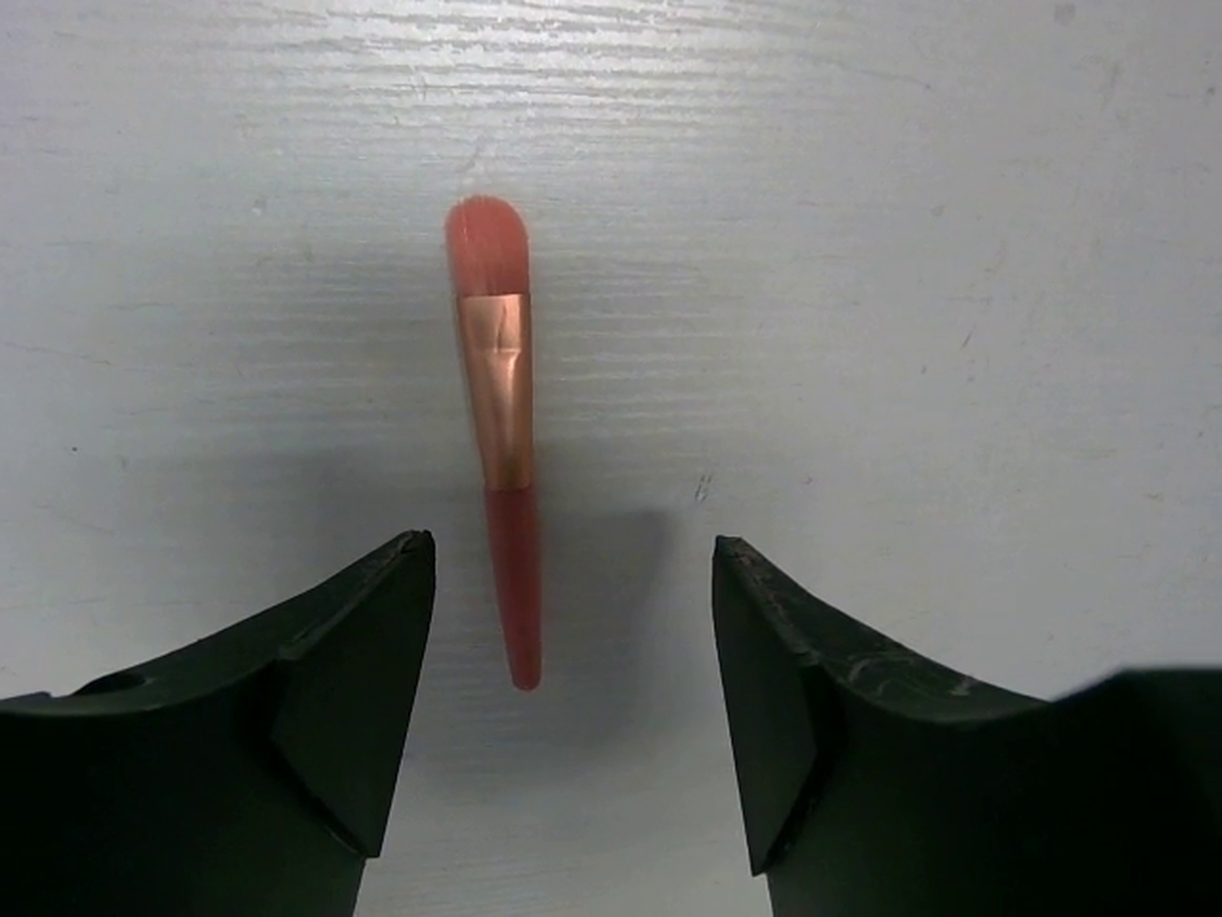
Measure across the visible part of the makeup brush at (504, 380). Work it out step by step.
Real size ≈ 10.0 cm
Opposite edges: (481, 198), (540, 649)
Apparent size = √((540 - 481)² + (649 - 198)²) = 455 px
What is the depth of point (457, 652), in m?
0.18
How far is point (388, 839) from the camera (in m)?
0.19
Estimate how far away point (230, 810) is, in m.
0.07
